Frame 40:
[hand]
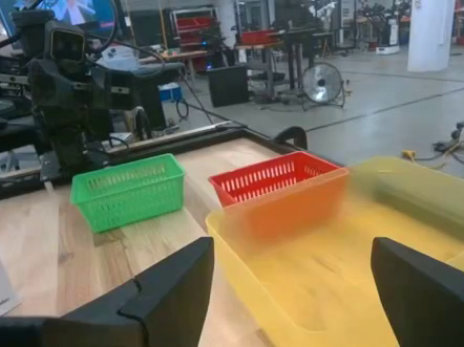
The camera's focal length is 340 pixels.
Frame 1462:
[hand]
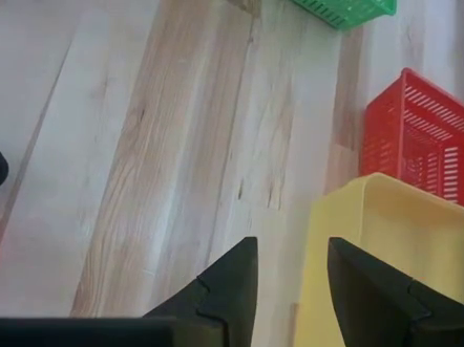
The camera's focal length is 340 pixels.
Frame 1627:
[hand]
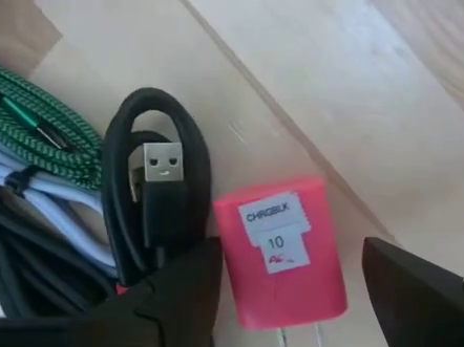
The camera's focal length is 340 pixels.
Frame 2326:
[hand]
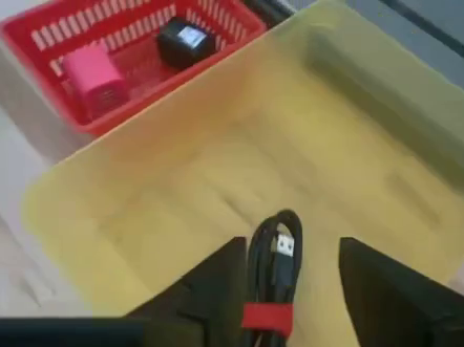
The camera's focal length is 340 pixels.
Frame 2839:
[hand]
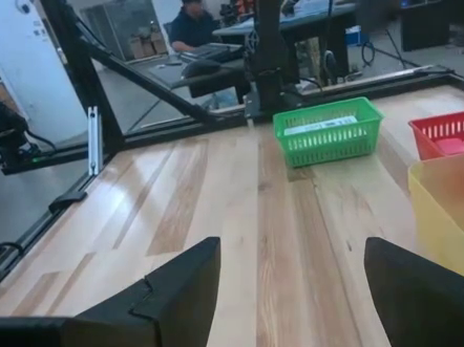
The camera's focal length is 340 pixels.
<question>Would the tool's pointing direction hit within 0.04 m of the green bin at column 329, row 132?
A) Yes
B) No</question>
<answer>B) No</answer>
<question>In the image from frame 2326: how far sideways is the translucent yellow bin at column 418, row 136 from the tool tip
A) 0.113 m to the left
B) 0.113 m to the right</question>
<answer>B) 0.113 m to the right</answer>
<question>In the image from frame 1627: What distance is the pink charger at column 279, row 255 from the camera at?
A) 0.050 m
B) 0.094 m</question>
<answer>B) 0.094 m</answer>
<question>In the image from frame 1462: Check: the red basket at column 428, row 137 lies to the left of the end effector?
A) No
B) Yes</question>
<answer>A) No</answer>
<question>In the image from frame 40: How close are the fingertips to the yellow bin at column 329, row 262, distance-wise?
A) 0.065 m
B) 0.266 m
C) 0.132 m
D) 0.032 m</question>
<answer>B) 0.266 m</answer>
